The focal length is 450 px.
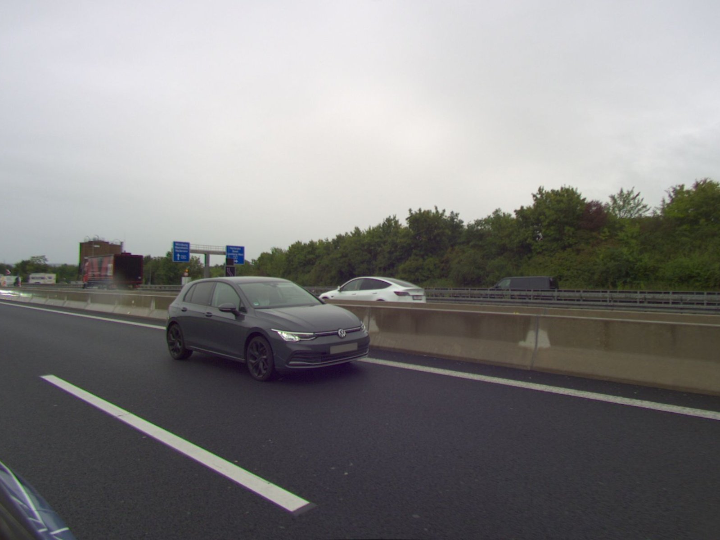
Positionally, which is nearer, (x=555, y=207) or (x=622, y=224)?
(x=622, y=224)

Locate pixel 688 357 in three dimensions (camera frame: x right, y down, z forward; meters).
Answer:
(4.11, 1.06, 5.44)

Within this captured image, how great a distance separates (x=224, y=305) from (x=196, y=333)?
1.29 meters

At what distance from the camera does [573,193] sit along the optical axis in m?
51.9

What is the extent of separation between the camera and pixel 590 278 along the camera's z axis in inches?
1709

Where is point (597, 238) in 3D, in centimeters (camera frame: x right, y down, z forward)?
(2514, -327, 4627)

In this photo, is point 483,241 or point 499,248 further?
point 483,241

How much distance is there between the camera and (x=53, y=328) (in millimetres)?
14159

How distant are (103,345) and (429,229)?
5618 cm

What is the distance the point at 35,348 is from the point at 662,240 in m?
48.2

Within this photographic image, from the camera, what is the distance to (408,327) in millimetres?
8447

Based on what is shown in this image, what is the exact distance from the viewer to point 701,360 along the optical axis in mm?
5324

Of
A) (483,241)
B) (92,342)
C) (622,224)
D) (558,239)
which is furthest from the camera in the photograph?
(483,241)

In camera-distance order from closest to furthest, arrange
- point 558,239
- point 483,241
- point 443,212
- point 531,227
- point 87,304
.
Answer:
point 87,304, point 558,239, point 531,227, point 483,241, point 443,212

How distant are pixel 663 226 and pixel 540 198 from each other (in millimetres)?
13987

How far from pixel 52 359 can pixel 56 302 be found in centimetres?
1904

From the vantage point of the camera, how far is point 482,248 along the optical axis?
59196 mm

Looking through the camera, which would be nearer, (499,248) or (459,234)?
(499,248)

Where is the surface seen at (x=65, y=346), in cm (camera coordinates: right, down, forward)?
(-653, 167, 1031)

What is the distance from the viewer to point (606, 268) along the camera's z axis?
41.6 meters

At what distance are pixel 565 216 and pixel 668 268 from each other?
13.3m

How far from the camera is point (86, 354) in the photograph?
9.28 metres

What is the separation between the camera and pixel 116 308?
1867cm
